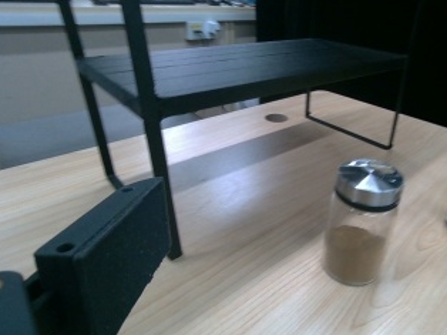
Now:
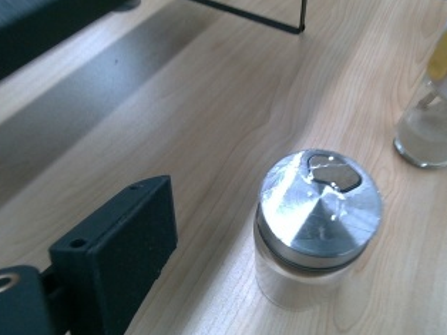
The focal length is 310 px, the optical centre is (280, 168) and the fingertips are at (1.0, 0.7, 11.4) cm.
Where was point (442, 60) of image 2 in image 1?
out of view
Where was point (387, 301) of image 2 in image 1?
[416, 303]
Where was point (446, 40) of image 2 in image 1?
out of view
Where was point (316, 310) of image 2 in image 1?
[359, 289]
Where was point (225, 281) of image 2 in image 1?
[298, 257]
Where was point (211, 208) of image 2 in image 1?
[302, 219]
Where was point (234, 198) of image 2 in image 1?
[318, 218]
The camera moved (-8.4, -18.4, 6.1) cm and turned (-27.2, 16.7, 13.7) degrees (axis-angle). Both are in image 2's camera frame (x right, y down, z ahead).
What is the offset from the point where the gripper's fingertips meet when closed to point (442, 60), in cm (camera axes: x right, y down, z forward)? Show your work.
Match in image 1: out of view, so can't triangulate
Estimated depth ≈ 29.8 cm
Right of the camera ≈ 15.7 cm
Down from the camera ≈ -10.5 cm
From the fingertips = (right, down, depth) − fingertips = (15.7, -10.5, 29.8) − (1.0, 0.7, 11.4) = (14.7, -11.2, 18.4) cm
Between the fingers? no
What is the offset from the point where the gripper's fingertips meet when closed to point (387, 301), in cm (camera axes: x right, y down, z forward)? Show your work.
Match in image 1: (416, 303)
Lens distortion: small
With the camera's turn undone = (416, 303) rotated by (27.2, -16.7, -13.7) degrees = (320, 124)
Disparity in y = 124 − 301 = -177 px
Pixels from centre = 124 − 168 = -44 px
Depth = (focal length × move down − pixels from centre × move ahead) / disparity = (310 × (-18.4) − (-44) × 6.1) / (-177) = (-5704 − (-268.4)) / (-177) = -5435.6 / (-177) = 30.7 cm
Right of the camera = (x − centre x) × depth / focal length = (387 − 280) × 30.7 / 310 = 10.6 cm
Down from the camera = (y − centre y) × depth / focal length = (301 − 168) × 30.7 / 310 = 13.2 cm
From the fingertips = (right, down, depth) − fingertips = (10.6, 13.2, 30.7) − (1.0, 0.7, 11.4) = (9.6, 12.5, 19.3) cm
Between the fingers? no
